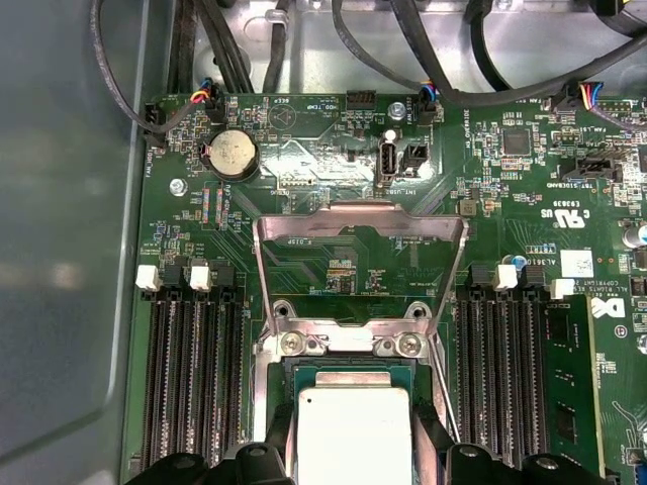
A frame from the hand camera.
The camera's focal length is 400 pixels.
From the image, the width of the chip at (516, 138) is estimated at 11 mm.
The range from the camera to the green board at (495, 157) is 172 mm.
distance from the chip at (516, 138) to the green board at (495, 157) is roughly 12 mm
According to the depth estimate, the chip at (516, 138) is 173 mm from the camera.
